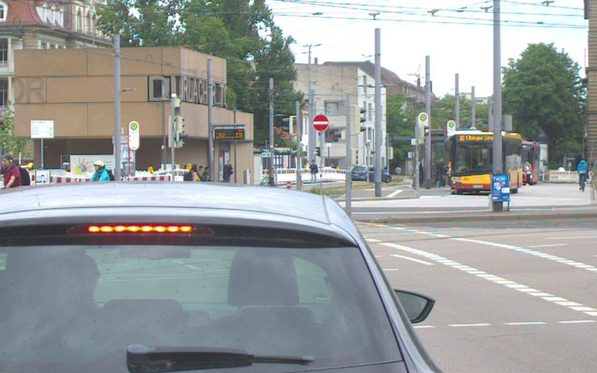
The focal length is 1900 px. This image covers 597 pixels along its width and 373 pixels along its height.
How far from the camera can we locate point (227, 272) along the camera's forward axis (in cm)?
474

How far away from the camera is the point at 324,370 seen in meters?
4.27

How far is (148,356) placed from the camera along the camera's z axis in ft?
14.0

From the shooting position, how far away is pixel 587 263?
29.7 m

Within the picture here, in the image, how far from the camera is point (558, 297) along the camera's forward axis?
23009 mm

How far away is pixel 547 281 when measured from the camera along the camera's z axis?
26.0 m
